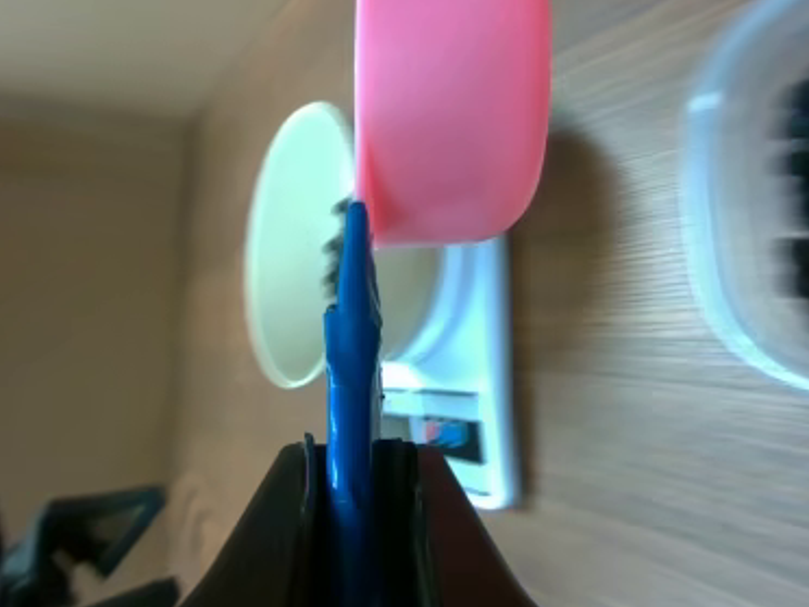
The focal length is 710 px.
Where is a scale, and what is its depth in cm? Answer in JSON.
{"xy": [444, 286], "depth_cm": 39.1}
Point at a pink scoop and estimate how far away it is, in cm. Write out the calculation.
Position in the image: (453, 22)
Edge pixels: (354, 69), (548, 76)
Span in the image = sqrt((548 - 354)**2 + (76 - 69)**2) = 194 px
Real span ~ 3.6 cm
Depth = focal length * real span / span in the image = 710 * 3.6 / 194 = 13.2 cm
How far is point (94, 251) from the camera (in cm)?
109.7
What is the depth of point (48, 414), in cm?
104.4
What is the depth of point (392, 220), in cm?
13.1
